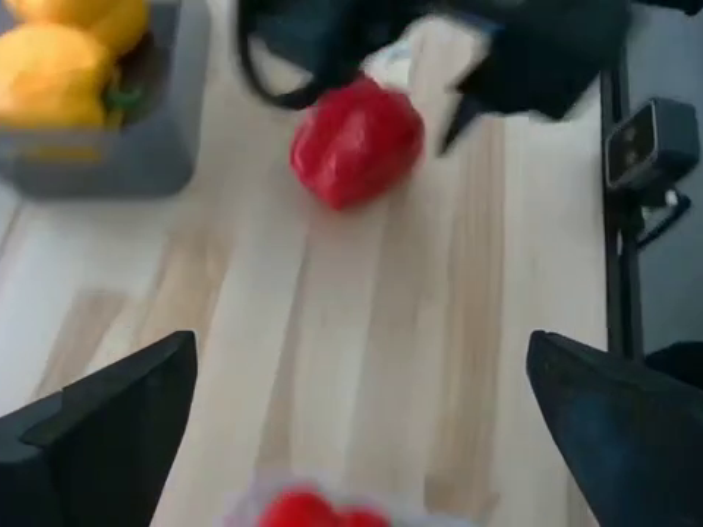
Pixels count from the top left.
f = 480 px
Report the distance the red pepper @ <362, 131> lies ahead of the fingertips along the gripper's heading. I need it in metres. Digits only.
0.182
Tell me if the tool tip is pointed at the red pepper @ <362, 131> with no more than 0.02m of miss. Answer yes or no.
no
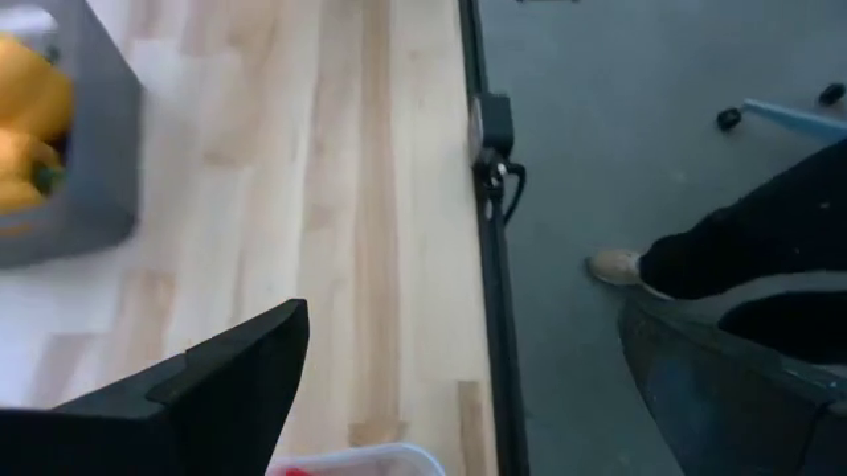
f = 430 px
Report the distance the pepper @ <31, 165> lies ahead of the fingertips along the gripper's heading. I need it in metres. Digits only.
0.201
